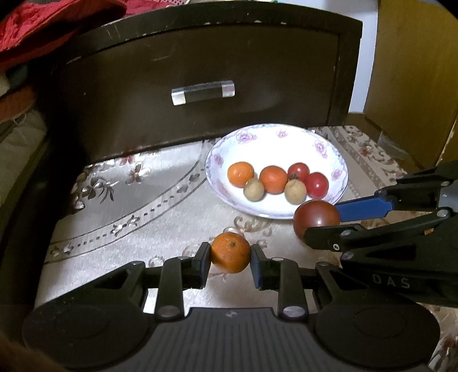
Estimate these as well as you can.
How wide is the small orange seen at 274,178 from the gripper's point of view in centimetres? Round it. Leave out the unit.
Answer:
3
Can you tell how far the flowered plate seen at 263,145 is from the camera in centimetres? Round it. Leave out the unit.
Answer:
32
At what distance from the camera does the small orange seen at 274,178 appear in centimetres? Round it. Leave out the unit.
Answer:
24
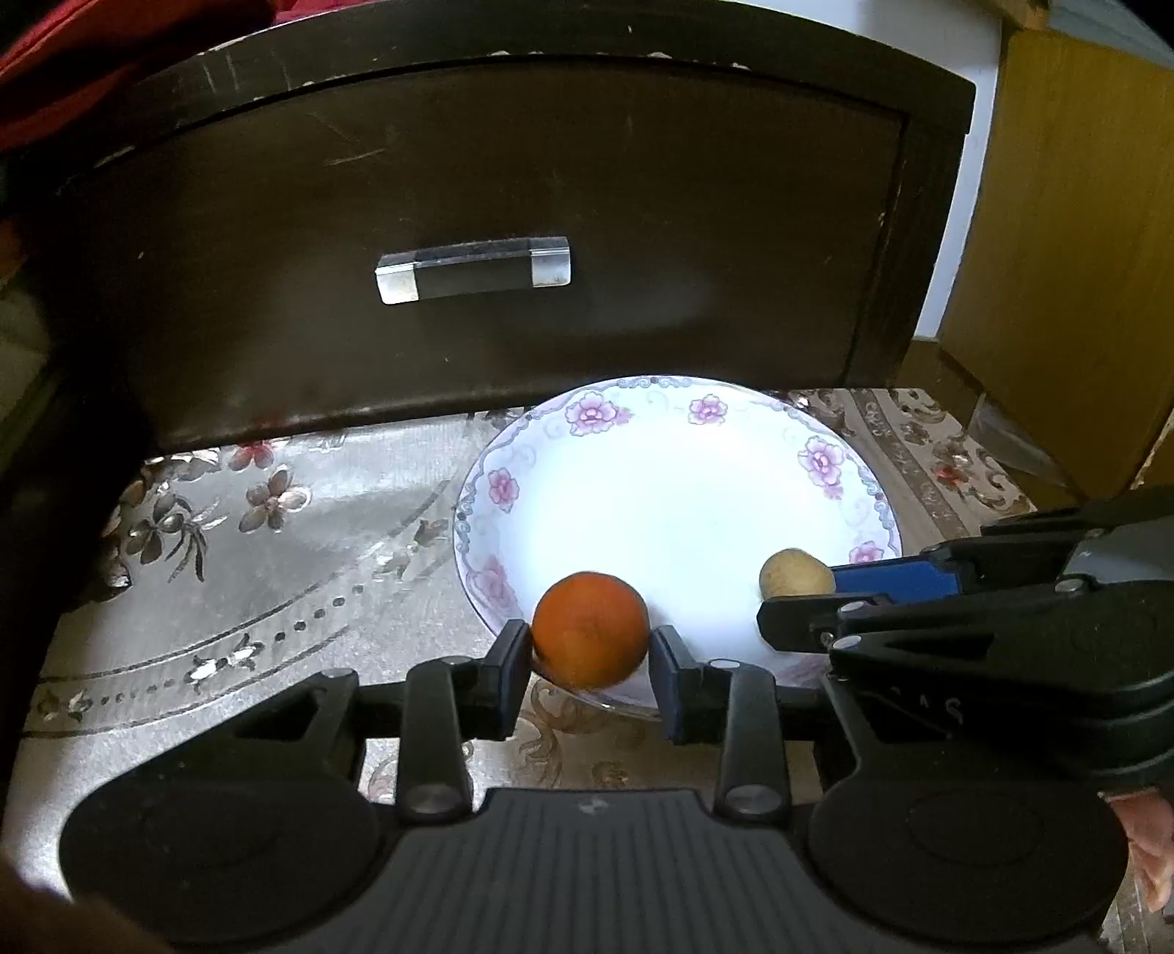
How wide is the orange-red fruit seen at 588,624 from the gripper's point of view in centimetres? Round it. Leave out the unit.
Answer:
3
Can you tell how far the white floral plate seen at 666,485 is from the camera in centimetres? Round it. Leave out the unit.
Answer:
26
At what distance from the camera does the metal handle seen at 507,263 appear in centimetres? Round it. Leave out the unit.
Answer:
23
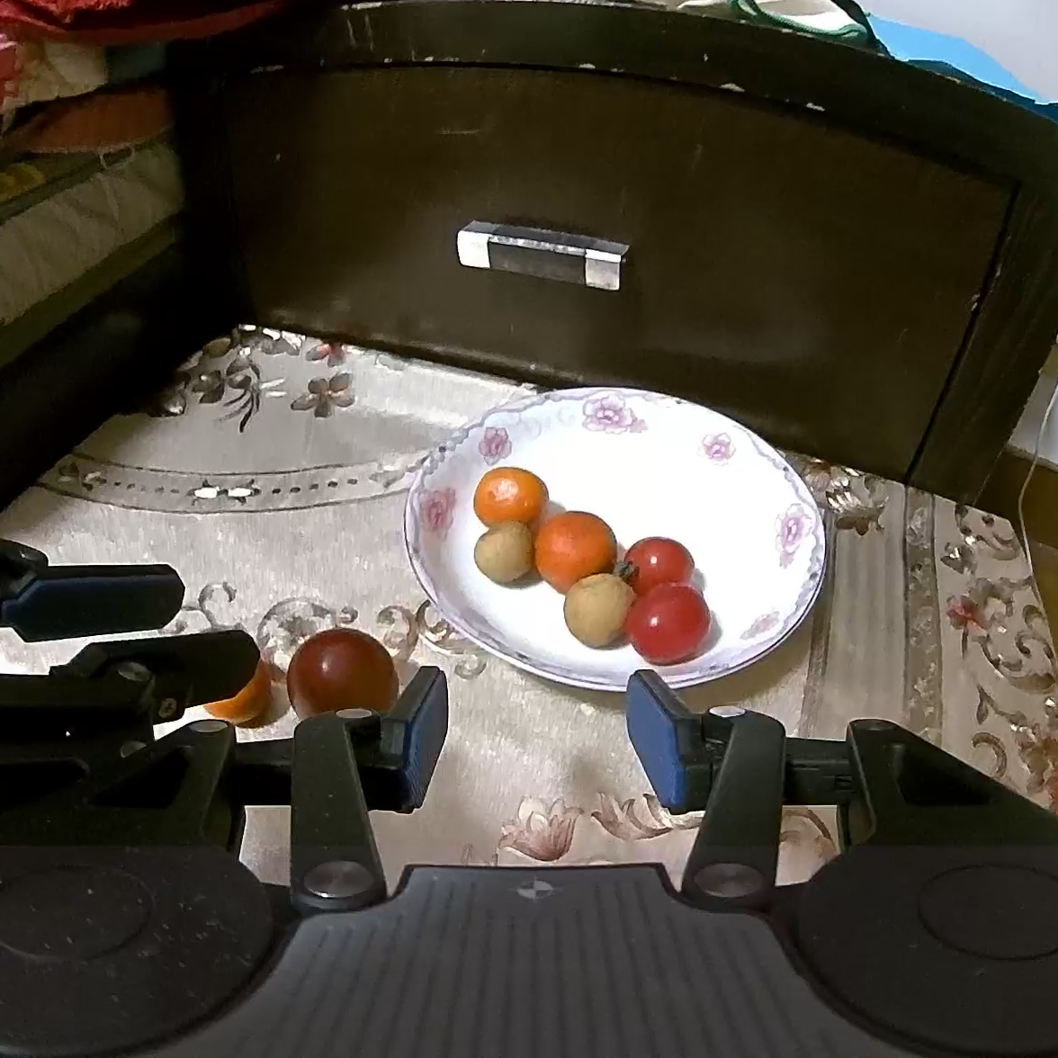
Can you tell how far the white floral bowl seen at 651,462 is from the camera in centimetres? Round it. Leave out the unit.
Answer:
34
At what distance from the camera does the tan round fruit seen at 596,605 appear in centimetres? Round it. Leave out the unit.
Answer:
25
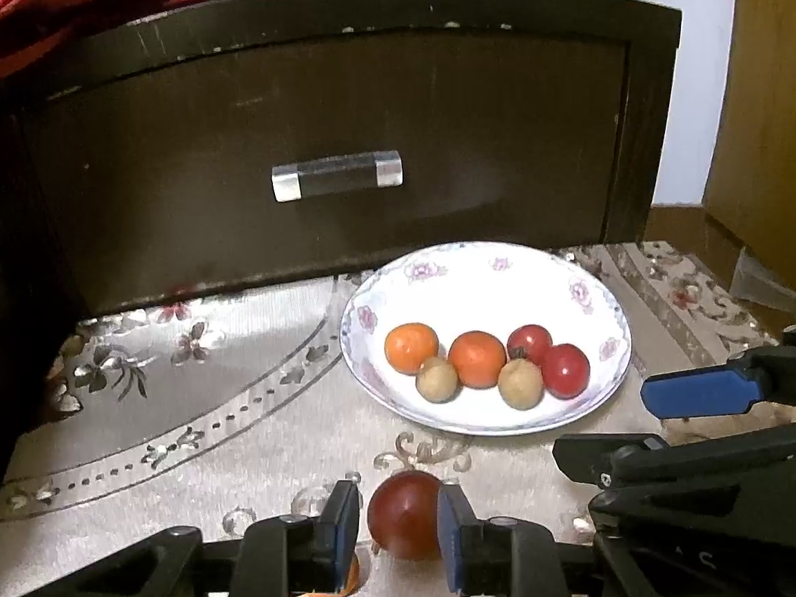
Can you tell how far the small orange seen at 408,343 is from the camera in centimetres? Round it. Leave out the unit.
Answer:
30
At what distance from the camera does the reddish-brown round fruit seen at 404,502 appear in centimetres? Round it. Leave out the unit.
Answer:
22
